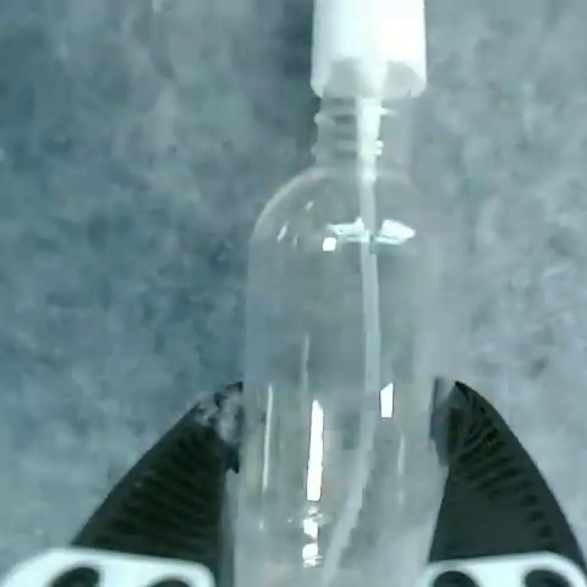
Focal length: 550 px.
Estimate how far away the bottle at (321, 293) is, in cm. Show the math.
Physical size ≈ 4.1 cm
Opposite edges: (247, 293), (429, 293)
Size in pixels = 429 - 247 = 182 px
Depth = focal length · physical size / size in pixels = 550 · 4.1 / 182 = 12.4 cm
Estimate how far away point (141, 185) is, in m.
0.119
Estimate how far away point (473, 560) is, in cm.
8.0
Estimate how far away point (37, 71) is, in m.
0.114
